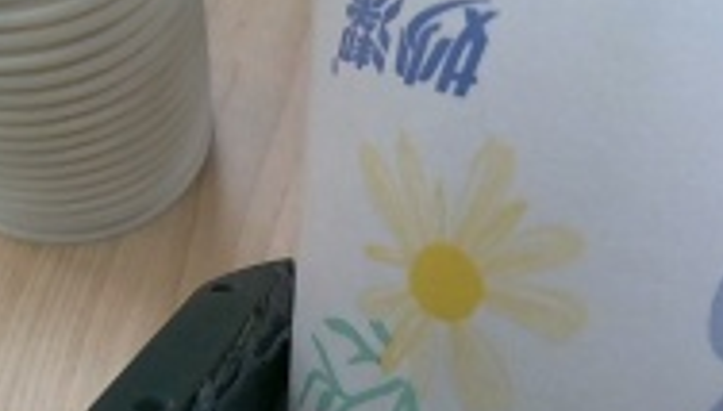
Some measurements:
1. what depth is pixel (271,190) at
Use a full sentence.
Pixel (271,190) lies at roughly 23.5 centimeters from the camera.
2. For this photo, is pixel (178,147) or the cup at (628,324) closer to the camera? Use a full sentence.
Comparing pixel (178,147) with the cup at (628,324), the nearer to the camera is the cup at (628,324).
3. Tell me: pixel (190,59) or pixel (28,24), which is nearer the camera? Use a full sentence.
Between pixel (190,59) and pixel (28,24), the one more in the foreground is pixel (28,24).
4. Tell me: pixel (574,174) or pixel (132,343), which is nearer the camera? Use a full sentence.
Of pixel (574,174) and pixel (132,343), the camera is closer to pixel (574,174).
5. i need the depth for pixel (528,113)
Use a full sentence.
The distance between the lens and pixel (528,113) is 5.1 centimeters.
